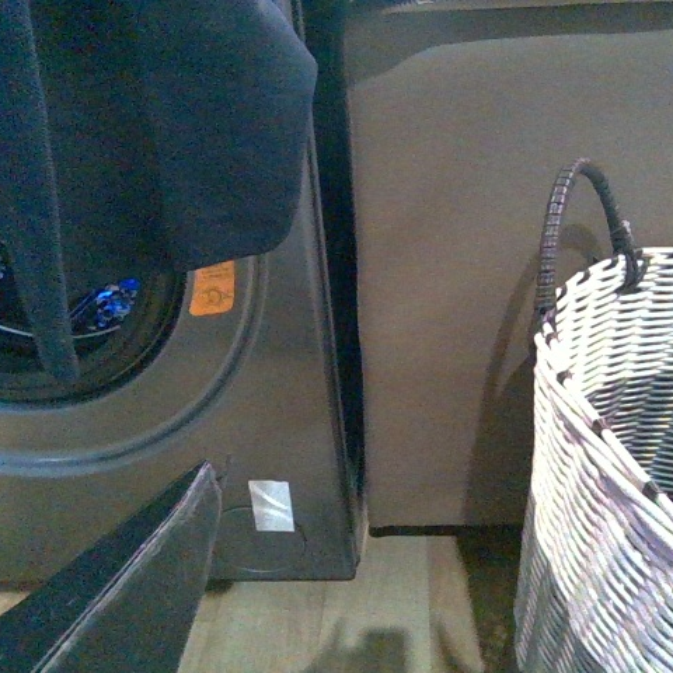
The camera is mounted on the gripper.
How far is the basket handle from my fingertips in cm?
about 36.1 centimetres
